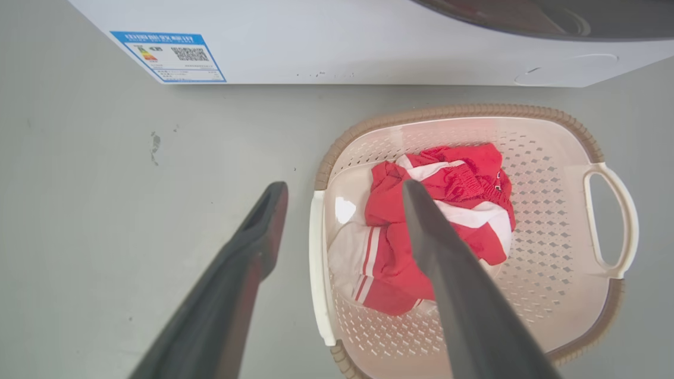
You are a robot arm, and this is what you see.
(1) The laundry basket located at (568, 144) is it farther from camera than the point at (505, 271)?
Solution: No
